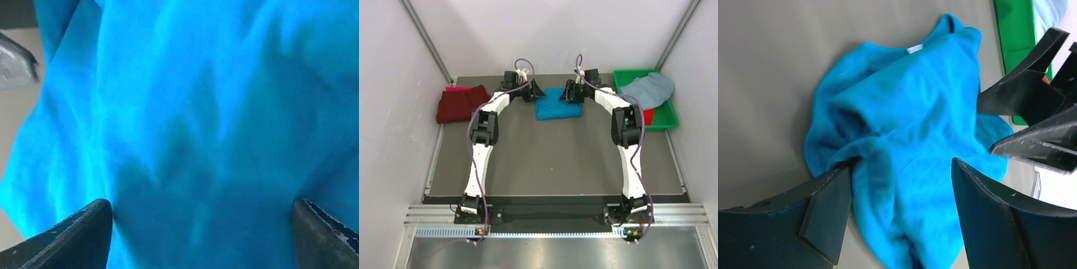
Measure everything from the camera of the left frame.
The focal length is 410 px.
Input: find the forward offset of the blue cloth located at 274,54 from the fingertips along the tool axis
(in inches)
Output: approx. 0.8 inches
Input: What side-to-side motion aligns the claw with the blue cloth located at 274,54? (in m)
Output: 0.023 metres right
